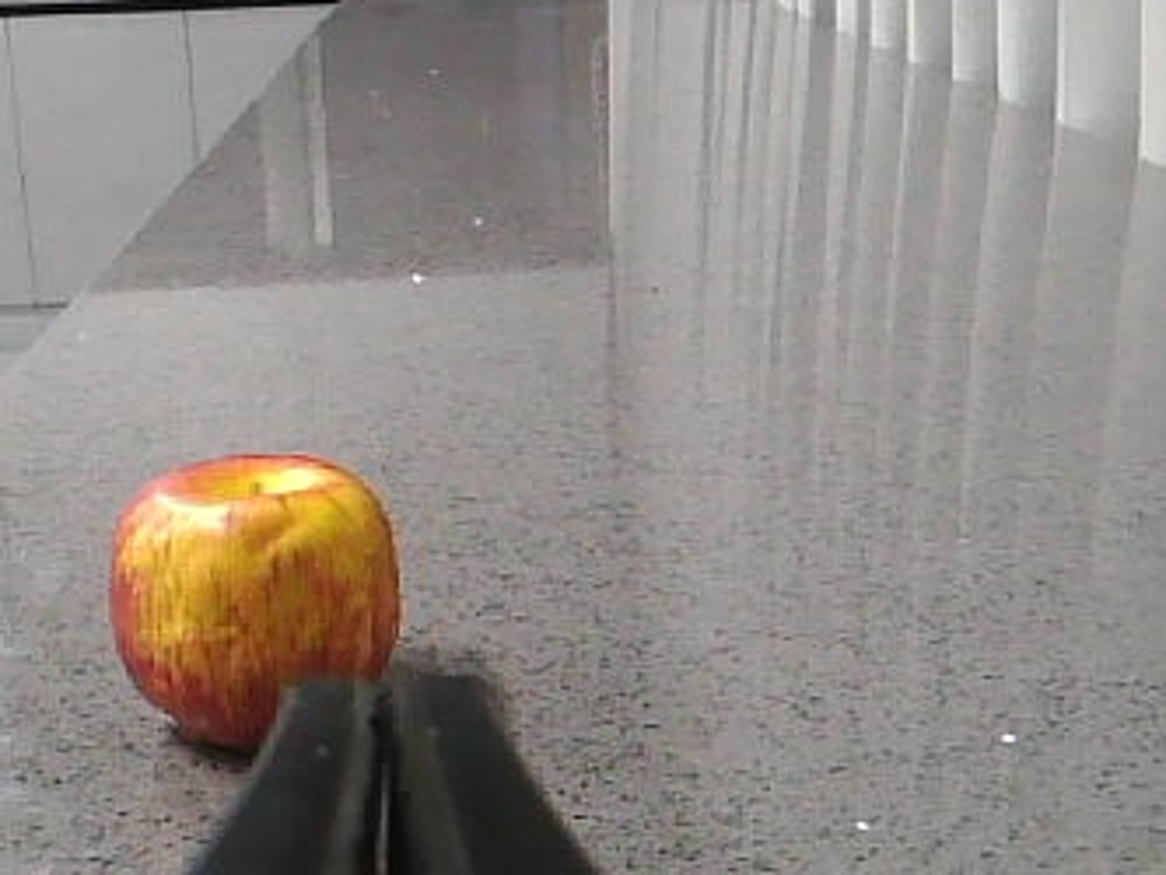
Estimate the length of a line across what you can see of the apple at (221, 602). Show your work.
Actual span ≈ 7.1 cm
Edges: (110, 602), (400, 602)
Span in pixels = 400 − 110 = 290 px
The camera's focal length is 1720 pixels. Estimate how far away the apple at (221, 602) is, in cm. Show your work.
Depth = focal length × actual span / span in pixels = 1720 × 7.1 / 290 = 42.1 cm
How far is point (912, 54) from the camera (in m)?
1.739
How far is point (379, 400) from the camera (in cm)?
71.6
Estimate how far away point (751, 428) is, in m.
0.657
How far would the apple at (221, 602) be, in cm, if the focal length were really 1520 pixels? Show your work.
Depth = focal length × actual span / span in pixels = 1520 × 7.1 / 290 = 37.2 cm
